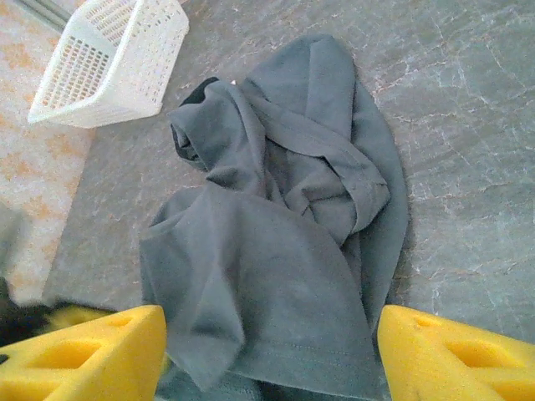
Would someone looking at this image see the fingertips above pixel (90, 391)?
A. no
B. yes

B

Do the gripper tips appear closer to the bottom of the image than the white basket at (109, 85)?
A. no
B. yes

B

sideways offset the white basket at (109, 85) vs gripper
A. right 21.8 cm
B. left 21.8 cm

B

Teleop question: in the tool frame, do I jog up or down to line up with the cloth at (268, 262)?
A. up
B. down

B

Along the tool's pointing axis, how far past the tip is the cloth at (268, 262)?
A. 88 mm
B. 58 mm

A

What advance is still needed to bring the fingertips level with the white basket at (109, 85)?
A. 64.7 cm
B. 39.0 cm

B

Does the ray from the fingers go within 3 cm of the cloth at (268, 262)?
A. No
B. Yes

A

